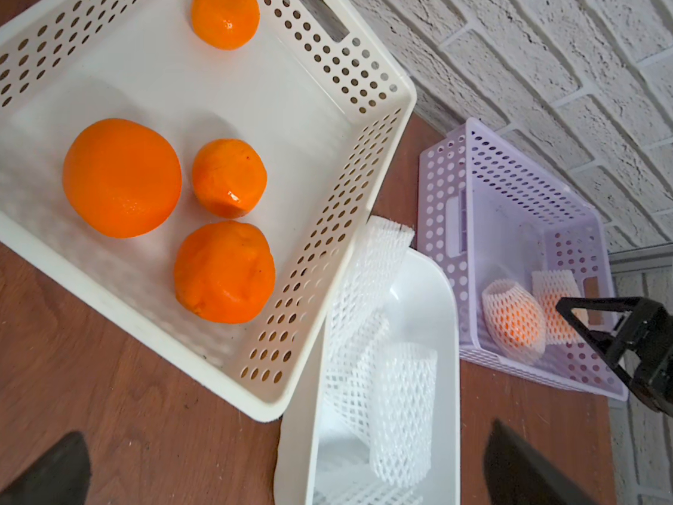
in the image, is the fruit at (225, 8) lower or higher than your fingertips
higher
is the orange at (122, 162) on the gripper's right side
nope
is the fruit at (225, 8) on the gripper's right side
nope
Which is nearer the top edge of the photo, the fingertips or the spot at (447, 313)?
the spot at (447, 313)
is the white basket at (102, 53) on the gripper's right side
nope
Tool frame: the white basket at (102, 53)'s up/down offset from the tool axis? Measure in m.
up: 0.048
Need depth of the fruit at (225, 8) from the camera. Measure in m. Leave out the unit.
0.355
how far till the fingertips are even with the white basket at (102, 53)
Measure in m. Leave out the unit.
0.287
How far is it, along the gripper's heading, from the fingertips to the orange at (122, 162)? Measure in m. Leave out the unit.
0.185
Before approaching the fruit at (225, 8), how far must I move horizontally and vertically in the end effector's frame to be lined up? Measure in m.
left: 0.057; up: 0.078
